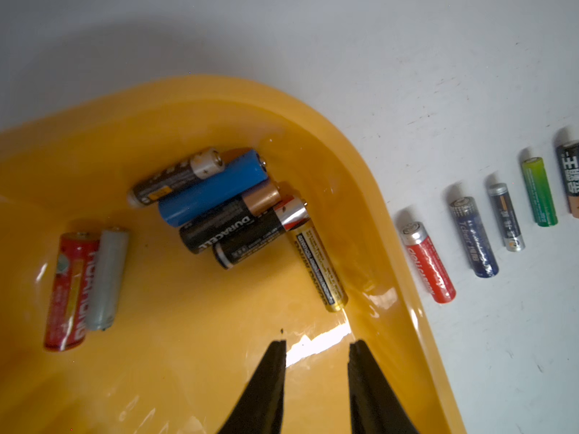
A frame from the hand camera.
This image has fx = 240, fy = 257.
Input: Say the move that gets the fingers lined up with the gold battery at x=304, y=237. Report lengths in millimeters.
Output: 8 mm to the left and 22 mm up.
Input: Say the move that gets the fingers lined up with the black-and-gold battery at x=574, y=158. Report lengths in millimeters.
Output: 165 mm to the right and 46 mm up.
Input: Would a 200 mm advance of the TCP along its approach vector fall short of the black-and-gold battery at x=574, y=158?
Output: No.
